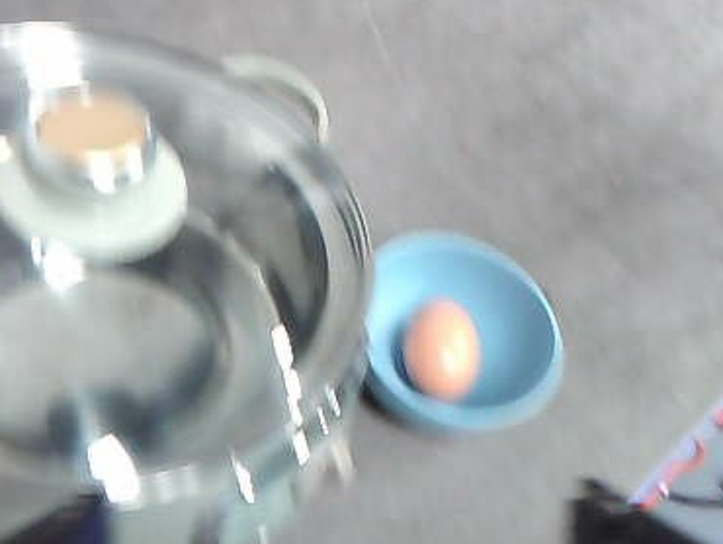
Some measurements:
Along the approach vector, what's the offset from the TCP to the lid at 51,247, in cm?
approximately 20.7 cm
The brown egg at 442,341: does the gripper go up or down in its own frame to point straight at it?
down
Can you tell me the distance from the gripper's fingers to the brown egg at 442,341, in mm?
approximately 363 mm
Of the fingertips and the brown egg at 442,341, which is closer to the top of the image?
the brown egg at 442,341
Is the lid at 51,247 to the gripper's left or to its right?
left
